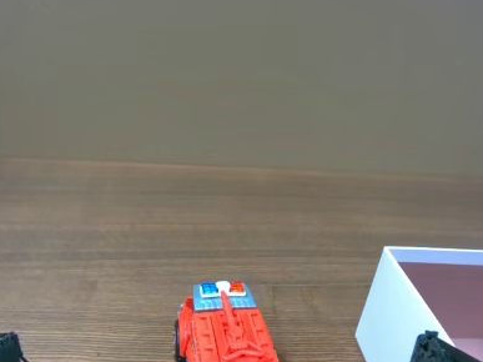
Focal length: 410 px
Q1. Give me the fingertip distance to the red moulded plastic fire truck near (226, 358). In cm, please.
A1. I'd put it at 14.3 cm.

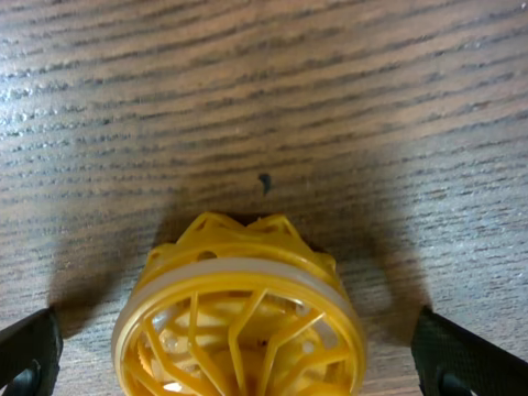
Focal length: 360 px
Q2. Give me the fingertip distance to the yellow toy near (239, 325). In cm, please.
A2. I'd put it at 3.5 cm.

